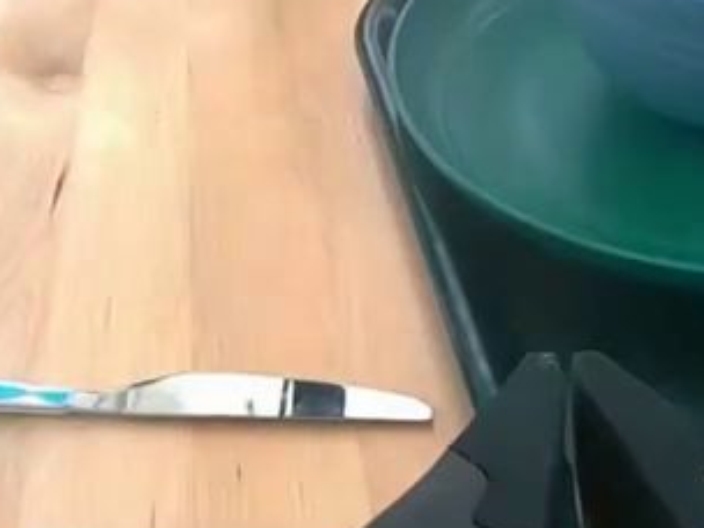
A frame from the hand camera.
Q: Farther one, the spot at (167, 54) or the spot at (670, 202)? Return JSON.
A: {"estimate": "spot at (167, 54)"}
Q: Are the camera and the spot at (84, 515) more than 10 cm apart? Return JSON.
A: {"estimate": true}
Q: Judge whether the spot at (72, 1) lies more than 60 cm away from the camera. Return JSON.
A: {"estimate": false}
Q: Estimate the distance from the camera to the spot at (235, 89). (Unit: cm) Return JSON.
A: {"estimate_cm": 35.3}
